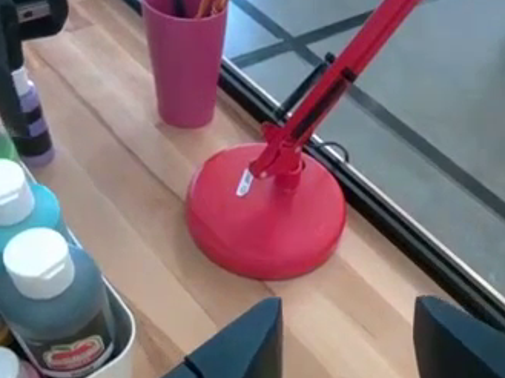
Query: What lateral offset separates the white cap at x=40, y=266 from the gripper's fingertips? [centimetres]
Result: left 13.4 cm
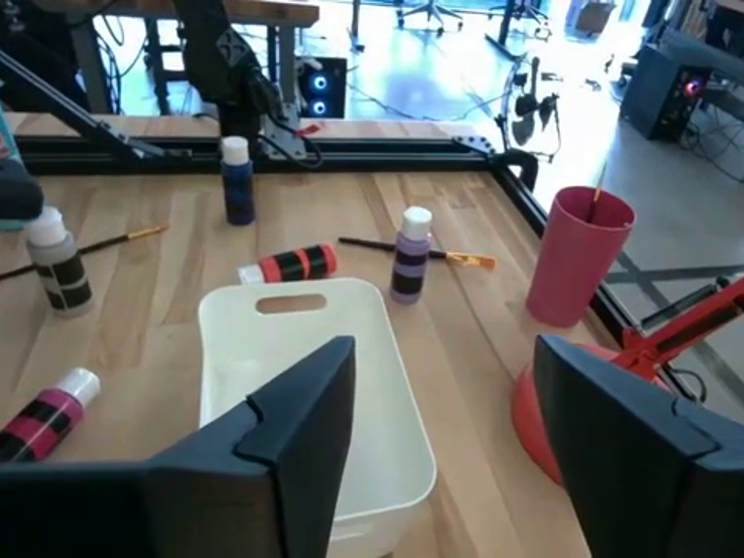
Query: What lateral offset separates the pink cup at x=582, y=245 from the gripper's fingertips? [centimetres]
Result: right 14.6 cm
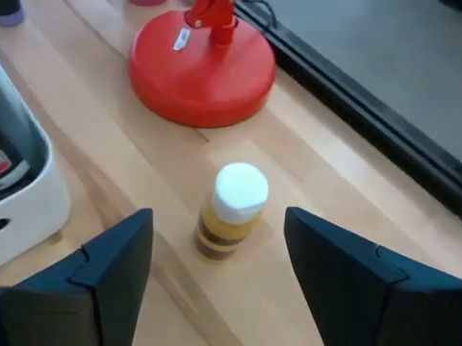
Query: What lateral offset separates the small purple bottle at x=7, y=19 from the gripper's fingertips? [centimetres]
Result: left 21.2 cm
